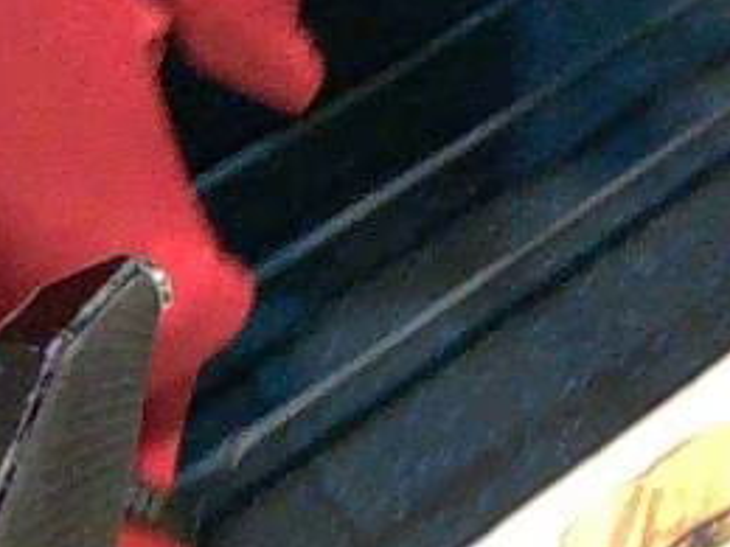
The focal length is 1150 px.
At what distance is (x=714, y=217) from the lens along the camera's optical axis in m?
0.909

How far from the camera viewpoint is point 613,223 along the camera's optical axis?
916mm

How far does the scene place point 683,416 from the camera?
2.676 feet

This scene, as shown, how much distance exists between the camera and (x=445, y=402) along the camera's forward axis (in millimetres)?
843

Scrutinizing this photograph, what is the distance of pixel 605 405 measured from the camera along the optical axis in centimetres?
82.7

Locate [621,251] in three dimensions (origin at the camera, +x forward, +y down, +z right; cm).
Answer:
(90.0, -1.9, 20.3)

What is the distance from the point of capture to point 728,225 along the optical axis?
2.963 feet

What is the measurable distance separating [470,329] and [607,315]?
10.6cm

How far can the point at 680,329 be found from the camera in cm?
85.4

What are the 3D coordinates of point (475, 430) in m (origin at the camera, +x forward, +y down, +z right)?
(0.828, 0.110, 0.079)

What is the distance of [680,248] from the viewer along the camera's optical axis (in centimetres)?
89.5

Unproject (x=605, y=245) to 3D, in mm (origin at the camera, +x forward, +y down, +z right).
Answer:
(904, -23, 191)

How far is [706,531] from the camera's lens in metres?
0.753
